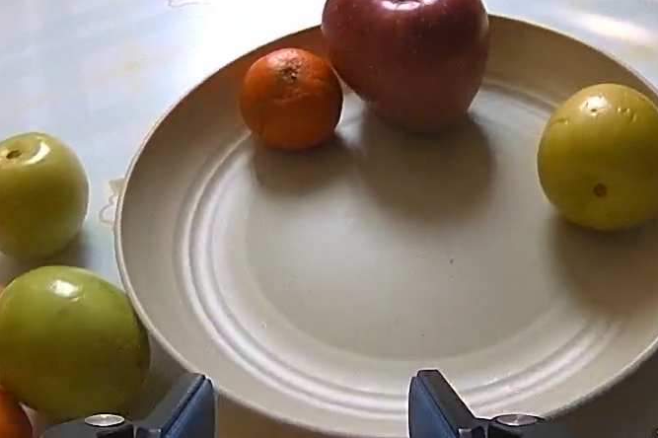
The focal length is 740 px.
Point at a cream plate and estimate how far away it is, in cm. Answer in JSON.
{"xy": [347, 265], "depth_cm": 24.3}
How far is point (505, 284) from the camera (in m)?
0.227
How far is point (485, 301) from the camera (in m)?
0.224
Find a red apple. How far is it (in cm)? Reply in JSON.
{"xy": [402, 21], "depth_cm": 24.5}
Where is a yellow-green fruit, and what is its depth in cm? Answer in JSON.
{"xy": [605, 150], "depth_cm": 21.1}
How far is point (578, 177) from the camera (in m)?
0.217
